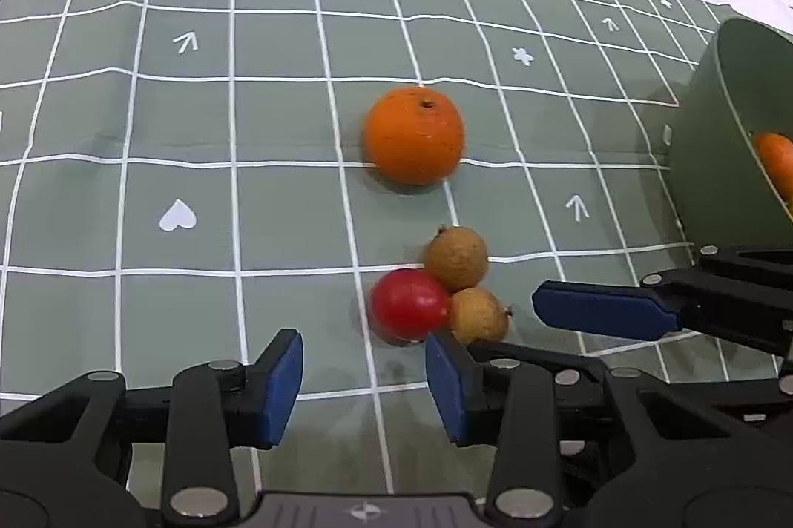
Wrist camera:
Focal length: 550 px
range to the small red fruit at pixel (408, 302): 20 cm
measured depth of the small brown fruit at pixel (458, 254): 21 cm
breadth of the orange at pixel (412, 134): 4 cm
the orange at pixel (412, 134) z distance from camera: 23 cm
depth at the green bowl: 30 cm
width (the small red fruit at pixel (408, 302)): 3 cm
